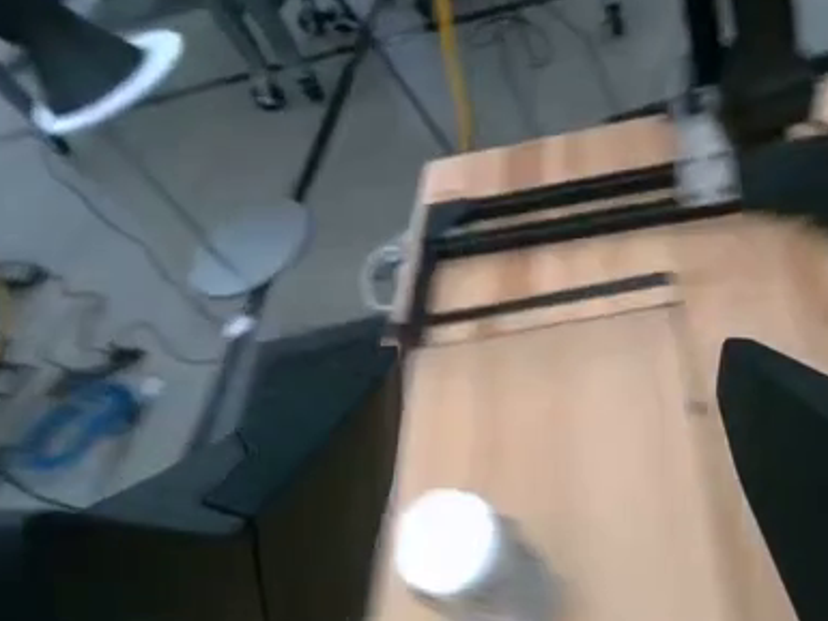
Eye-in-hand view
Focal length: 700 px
Q: Measure the gap from the fingertips to the white-lidded jar. Measure in cm. Return JSON.
A: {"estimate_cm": 22.0}
